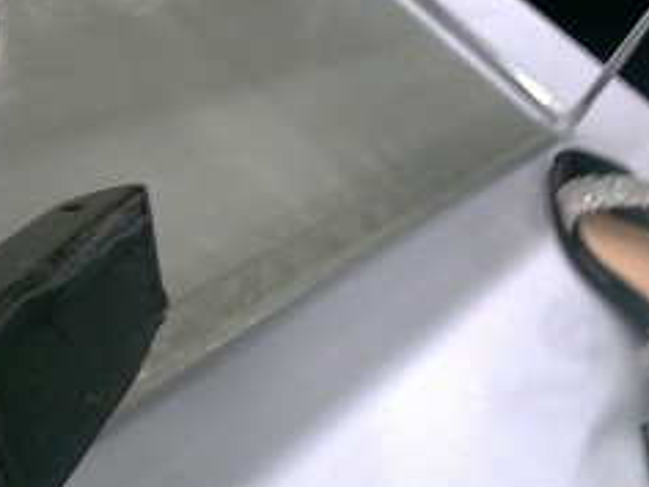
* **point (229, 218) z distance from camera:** 11.6 in
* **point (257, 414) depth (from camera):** 9.6 in
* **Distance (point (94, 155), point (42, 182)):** 1.1 in
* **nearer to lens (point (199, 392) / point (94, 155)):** point (199, 392)
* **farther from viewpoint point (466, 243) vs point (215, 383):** point (466, 243)
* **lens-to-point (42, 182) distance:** 11.0 in
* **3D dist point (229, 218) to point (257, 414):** 3.8 in
